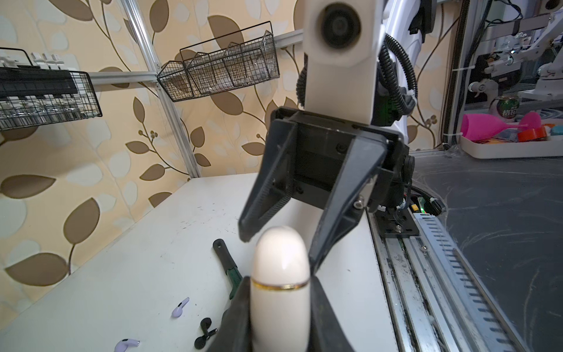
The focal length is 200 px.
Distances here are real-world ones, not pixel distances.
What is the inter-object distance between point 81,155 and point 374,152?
2.458 ft

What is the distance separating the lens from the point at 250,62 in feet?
2.117

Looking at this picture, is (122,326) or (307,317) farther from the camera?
(122,326)

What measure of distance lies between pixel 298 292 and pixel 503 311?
0.354m

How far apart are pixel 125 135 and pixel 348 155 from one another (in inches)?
31.43

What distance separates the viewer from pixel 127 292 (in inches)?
15.67

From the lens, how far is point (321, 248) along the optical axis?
0.304 feet

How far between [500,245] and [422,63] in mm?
507

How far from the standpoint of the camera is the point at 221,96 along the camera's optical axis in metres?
0.779

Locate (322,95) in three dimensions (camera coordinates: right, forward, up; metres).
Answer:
(0.029, 0.138, 0.053)

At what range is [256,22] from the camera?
2.107 ft

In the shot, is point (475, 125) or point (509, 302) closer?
point (509, 302)

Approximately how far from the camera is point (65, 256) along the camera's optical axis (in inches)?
19.65

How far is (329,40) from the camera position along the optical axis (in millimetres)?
99

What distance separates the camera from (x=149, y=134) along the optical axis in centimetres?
75.1

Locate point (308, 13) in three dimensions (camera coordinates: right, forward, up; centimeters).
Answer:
(1.3, 9.4, 7.3)

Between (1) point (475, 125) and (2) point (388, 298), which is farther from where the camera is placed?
(1) point (475, 125)
